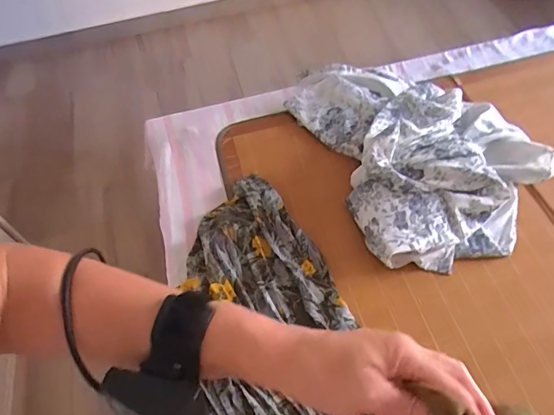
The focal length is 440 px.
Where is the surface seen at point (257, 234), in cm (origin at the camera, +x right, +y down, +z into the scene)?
(-4.7, 6.5, 105.4)

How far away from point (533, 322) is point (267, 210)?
609 mm

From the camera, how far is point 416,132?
1100 millimetres

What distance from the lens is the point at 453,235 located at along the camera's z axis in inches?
38.54

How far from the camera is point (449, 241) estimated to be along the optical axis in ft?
3.207

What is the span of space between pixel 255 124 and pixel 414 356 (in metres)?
1.079

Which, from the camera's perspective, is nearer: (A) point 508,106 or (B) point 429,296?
(B) point 429,296

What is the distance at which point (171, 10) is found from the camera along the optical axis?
2.217 m

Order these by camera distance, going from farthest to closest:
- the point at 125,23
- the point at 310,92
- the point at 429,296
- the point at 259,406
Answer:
the point at 125,23 → the point at 310,92 → the point at 429,296 → the point at 259,406

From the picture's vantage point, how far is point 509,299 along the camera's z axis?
3.096ft

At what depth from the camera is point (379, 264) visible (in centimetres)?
101.3

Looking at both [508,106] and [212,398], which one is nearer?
[212,398]

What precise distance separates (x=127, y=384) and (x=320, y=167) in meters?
0.940

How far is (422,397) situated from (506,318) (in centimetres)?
76.4

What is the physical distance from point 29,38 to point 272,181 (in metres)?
1.665

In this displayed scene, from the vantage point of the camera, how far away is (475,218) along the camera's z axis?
1.005 metres

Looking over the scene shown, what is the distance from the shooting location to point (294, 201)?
116.4cm

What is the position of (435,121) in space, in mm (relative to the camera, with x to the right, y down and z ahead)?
(406, -222, 1148)

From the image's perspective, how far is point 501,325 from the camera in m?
0.907

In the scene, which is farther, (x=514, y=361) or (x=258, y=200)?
(x=258, y=200)

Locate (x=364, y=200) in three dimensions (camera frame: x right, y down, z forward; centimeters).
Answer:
(20.6, -1.8, 105.5)

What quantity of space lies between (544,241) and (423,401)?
929 millimetres

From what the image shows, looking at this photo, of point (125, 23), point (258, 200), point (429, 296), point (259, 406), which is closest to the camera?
point (259, 406)
